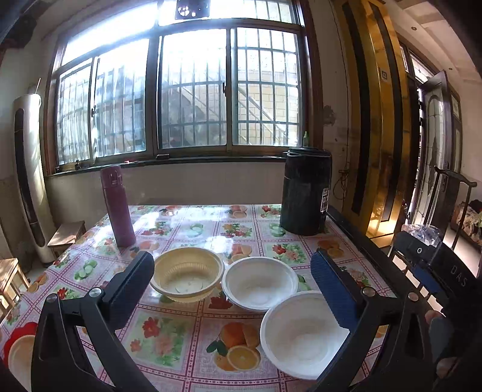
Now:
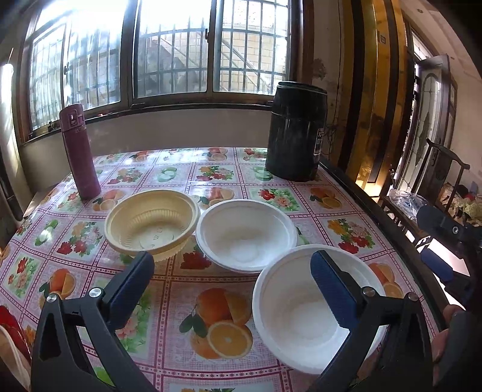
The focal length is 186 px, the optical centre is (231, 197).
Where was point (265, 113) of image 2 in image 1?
[281, 165]
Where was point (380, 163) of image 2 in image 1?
[392, 201]
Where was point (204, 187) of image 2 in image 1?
[227, 244]
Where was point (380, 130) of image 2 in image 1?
[389, 168]
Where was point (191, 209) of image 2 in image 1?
[217, 264]
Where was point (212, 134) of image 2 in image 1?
[233, 186]
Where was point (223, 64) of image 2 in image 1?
[240, 113]
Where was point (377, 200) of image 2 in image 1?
[391, 237]
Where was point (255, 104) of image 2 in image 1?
[272, 157]
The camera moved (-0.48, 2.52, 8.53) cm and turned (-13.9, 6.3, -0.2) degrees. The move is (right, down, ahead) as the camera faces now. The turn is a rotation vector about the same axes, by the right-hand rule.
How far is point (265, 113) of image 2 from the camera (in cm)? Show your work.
In image 1: (281, 165)
Lens distortion: too large to triangulate
Depth by eye ≈ 117.9 cm
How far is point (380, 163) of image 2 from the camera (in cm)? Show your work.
In image 1: (392, 201)
Lens distortion: too large to triangulate
Depth by eye ≈ 110.7 cm
